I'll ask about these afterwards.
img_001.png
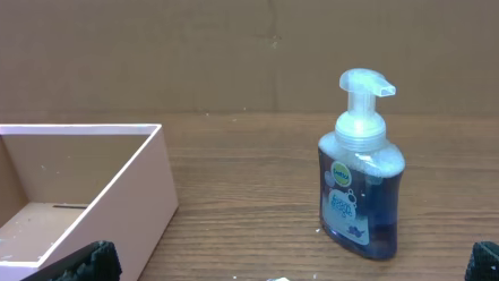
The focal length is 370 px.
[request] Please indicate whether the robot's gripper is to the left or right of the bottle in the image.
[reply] Left
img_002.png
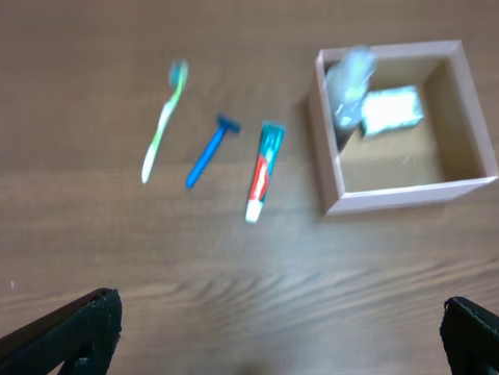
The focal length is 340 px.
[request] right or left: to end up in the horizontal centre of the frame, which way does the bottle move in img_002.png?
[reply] Left
